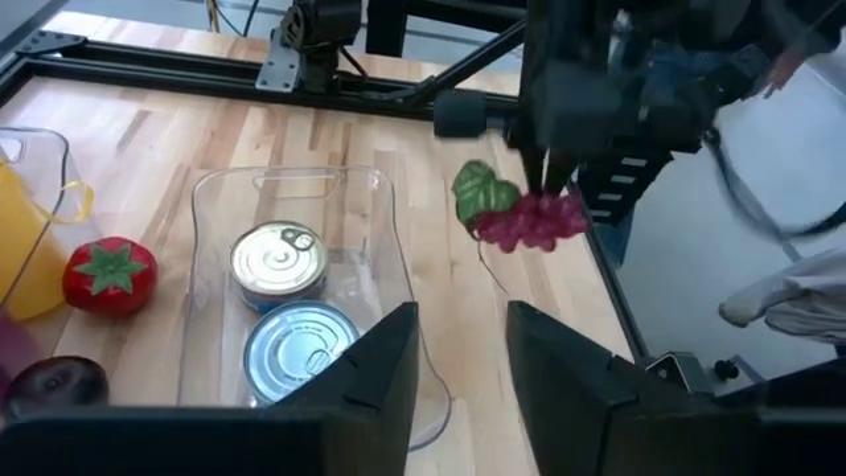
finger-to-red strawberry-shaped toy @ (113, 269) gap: 354 millimetres
